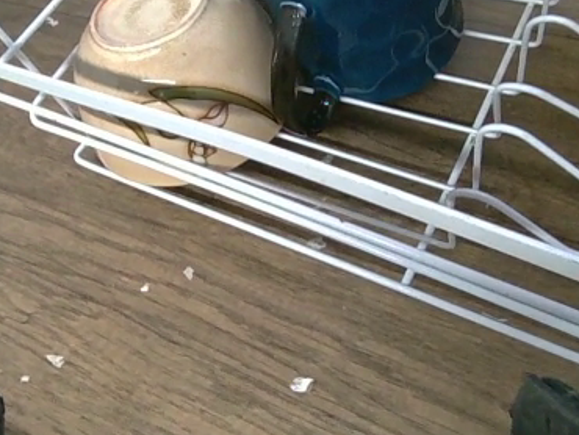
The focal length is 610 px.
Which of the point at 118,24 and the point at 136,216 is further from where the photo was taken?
the point at 136,216

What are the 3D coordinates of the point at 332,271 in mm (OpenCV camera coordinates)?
(19, 25, 286)

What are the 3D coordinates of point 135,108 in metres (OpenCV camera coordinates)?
(-0.052, -0.036, 0.200)

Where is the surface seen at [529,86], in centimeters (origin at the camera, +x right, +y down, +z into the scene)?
(11.5, -6.3, 29.9)

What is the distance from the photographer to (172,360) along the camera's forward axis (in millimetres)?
277

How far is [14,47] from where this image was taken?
283mm

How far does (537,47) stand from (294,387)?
0.707 feet

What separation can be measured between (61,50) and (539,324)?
0.327 meters

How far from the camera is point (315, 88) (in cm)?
29.8

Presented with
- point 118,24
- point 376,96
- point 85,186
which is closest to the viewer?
point 118,24

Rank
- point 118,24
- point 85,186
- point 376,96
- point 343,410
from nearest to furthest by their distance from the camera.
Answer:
1. point 343,410
2. point 118,24
3. point 376,96
4. point 85,186

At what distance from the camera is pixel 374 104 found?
0.317 meters

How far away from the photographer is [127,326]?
0.289m

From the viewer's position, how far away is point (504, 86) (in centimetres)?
30.2

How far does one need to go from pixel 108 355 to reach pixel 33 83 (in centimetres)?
13.2

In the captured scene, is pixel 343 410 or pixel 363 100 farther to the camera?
pixel 363 100

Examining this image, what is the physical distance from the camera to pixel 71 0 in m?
0.417

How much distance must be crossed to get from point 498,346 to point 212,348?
0.401 feet

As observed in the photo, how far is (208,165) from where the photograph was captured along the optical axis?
29.7cm

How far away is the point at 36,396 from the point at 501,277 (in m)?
0.216

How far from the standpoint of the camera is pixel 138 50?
0.875 ft

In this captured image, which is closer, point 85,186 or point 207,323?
point 207,323

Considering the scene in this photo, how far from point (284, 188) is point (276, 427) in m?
0.115
